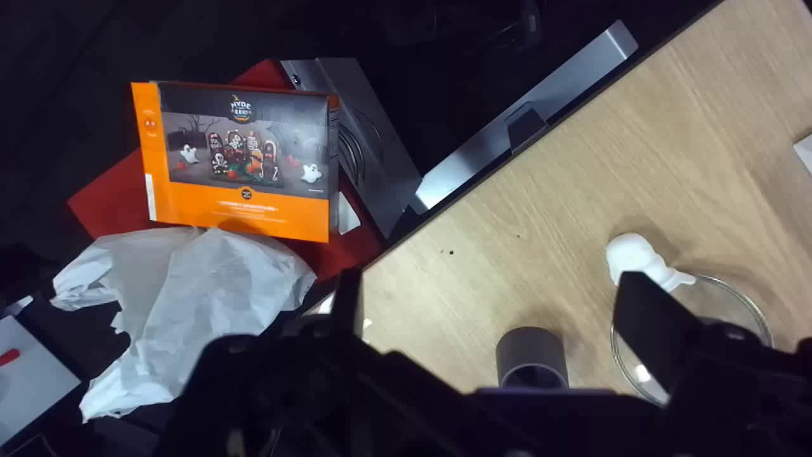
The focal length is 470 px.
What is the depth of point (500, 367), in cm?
63.8
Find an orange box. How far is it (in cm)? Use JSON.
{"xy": [238, 141], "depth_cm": 82.2}
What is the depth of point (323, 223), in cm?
84.1
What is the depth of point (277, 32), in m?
1.346
